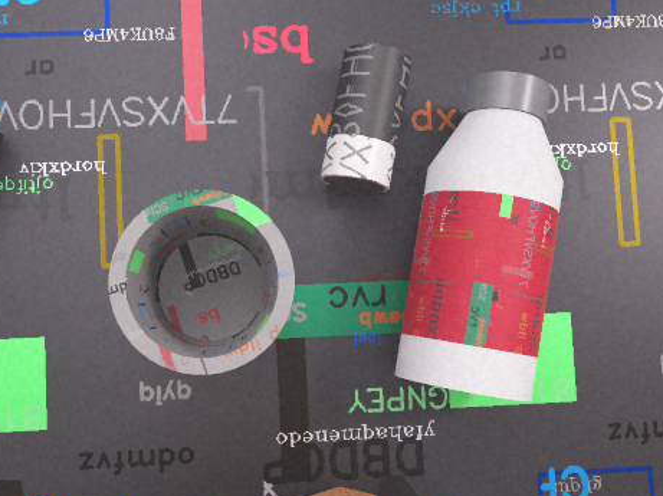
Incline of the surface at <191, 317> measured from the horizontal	0 degrees
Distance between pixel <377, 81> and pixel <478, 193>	56 millimetres
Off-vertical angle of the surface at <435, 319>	42 degrees
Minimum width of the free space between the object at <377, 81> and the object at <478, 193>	13 millimetres
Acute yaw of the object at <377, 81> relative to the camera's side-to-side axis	79 degrees
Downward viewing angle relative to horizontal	81 degrees
